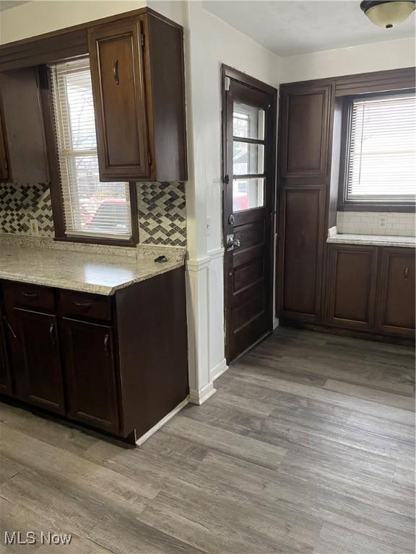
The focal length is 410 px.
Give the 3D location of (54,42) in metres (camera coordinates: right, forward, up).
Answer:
(-0.92, 2.46, 1.42)

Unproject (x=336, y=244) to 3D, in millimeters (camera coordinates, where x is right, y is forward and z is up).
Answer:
(1168, 3693, 298)

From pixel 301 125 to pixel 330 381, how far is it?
222cm

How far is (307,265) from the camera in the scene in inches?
152

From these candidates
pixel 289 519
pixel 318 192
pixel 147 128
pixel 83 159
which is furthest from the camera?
pixel 318 192

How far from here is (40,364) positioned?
8.22 feet

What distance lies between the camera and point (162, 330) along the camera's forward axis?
2.49 metres

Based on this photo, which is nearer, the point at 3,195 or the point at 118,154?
the point at 118,154

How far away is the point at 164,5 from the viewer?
221 cm

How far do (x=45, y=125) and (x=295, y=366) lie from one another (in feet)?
8.67

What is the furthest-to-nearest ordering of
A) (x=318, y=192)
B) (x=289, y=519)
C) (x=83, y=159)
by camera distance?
1. (x=318, y=192)
2. (x=83, y=159)
3. (x=289, y=519)

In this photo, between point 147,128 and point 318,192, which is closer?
point 147,128

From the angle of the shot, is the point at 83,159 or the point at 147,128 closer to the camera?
the point at 147,128

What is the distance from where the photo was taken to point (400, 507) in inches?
75.0

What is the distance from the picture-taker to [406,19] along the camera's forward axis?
2.64 m

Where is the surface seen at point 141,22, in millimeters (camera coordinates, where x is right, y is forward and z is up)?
(-342, 2090, 1309)

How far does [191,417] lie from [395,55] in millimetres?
3178

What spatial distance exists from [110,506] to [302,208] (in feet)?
9.38

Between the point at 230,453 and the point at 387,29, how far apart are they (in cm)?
313

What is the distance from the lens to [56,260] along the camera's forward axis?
2.76m

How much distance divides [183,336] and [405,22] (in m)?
2.68

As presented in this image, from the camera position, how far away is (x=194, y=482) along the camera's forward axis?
6.79 ft

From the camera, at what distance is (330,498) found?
1.96m
